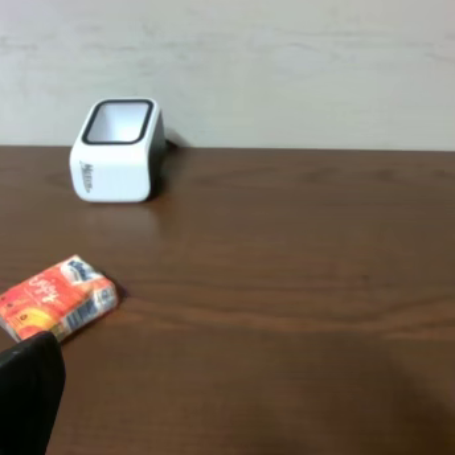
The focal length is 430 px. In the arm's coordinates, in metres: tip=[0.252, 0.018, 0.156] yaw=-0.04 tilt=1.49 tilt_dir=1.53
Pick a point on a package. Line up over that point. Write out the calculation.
Package: at (65, 296)
Where the gripper would land: below the picture
Gap right in the picture ≈ -0.157 m
Gap up in the picture ≈ 0.180 m
Picture right, in the arm's axes = (cos(yaw), sin(yaw)) = (cos(-0.04), sin(-0.04)) = (0.999, -0.040)
Picture up, in the arm's axes = (-sin(yaw), cos(yaw)) = (0.040, 0.999)
Move = gap right * picture right + gap up * picture up = -0.157 * (0.999, -0.040) + 0.180 * (0.040, 0.999) = (-0.150, 0.186) m
Target = tip + move = (0.252, 0.018) + (-0.150, 0.186) = (0.102, 0.204) m
Distance to move = sqrt((-0.150)^2 + 0.186^2) = 0.239 m
Lined up before moving (within 0.02 m)? 0.239 >= 0.02, so no
